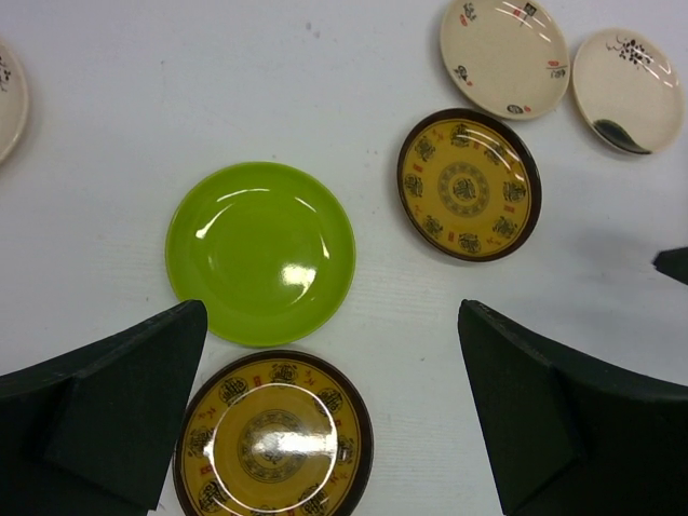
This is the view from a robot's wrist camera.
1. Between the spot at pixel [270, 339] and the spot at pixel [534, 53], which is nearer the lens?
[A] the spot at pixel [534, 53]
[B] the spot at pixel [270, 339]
[B] the spot at pixel [270, 339]
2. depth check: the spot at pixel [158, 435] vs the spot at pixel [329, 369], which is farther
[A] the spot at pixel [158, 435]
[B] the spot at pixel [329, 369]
[B] the spot at pixel [329, 369]
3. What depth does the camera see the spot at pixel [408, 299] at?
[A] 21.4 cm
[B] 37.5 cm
[B] 37.5 cm
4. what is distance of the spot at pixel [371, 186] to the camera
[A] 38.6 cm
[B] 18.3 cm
[A] 38.6 cm
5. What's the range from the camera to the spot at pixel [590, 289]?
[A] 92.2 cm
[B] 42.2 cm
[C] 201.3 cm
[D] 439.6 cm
[B] 42.2 cm
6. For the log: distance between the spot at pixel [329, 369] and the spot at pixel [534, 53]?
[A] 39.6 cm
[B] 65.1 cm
[A] 39.6 cm
